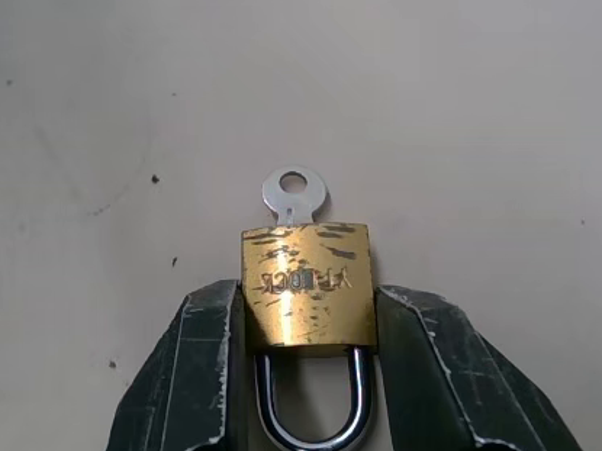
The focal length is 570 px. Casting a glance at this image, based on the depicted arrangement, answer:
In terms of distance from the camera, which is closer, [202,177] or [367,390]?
[367,390]

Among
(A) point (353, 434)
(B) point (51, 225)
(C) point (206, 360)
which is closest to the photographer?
(C) point (206, 360)

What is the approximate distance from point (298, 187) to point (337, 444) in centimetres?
5.3

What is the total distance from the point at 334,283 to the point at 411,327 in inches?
0.89

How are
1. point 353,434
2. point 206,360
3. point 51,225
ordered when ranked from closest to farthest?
point 206,360 → point 353,434 → point 51,225

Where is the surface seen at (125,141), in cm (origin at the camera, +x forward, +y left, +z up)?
(12.5, 3.8, 1.8)

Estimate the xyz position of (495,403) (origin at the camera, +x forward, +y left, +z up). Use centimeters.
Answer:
(6.8, -2.3, -2.1)

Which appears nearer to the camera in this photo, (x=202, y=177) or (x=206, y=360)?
(x=206, y=360)

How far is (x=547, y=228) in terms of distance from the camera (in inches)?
4.75

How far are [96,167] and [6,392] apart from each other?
1.95 inches

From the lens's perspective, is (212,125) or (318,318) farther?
(212,125)

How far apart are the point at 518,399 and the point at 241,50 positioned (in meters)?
0.098

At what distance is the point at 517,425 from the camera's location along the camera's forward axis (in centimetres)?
6.5

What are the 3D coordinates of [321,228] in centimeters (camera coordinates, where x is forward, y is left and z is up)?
(10.7, -0.4, -0.1)

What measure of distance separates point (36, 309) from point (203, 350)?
53 mm

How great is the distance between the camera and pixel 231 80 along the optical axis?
132mm

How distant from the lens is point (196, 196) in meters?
0.121

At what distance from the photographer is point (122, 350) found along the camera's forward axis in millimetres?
106

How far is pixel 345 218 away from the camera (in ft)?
0.394

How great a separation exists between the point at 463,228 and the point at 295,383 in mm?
47

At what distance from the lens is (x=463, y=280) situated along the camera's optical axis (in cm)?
11.6

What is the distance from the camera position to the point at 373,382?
0.346ft

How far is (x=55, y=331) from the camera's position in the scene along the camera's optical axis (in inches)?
4.24
